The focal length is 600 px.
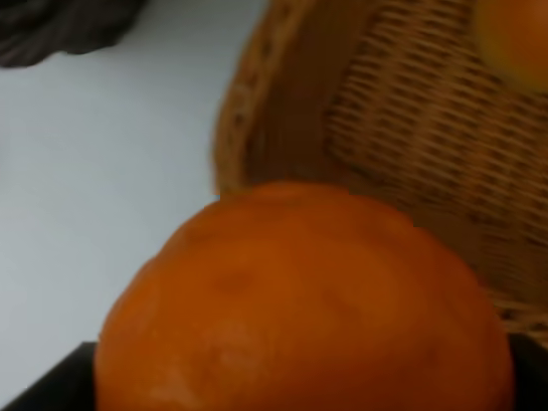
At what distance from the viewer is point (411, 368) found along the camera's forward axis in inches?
3.21

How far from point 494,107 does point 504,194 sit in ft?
0.13

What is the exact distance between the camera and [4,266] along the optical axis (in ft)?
0.92

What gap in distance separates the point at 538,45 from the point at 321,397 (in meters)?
0.19

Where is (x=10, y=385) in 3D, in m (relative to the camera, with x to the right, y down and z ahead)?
(-0.121, 0.083, 0.282)

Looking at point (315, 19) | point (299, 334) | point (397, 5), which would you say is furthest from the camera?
point (397, 5)

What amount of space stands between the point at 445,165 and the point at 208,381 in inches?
8.27

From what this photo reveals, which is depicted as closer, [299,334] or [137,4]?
[299,334]

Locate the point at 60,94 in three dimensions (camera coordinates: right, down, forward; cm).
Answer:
(-9.7, -5.0, 28.1)

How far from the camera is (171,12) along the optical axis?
0.913ft

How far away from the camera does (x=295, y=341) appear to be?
0.257ft

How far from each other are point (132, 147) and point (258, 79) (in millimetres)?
98

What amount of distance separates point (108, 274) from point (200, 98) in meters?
0.09

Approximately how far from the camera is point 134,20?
0.919ft

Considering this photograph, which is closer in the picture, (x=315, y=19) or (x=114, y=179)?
(x=315, y=19)

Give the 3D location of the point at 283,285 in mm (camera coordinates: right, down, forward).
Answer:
(1, 11, 82)

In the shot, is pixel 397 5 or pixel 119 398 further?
pixel 397 5

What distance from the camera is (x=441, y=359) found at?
0.08 meters

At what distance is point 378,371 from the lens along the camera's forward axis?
0.262 ft

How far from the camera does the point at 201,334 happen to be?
8.0cm

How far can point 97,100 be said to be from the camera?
0.28 m

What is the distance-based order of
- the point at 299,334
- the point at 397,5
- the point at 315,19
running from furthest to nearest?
the point at 397,5 > the point at 315,19 > the point at 299,334
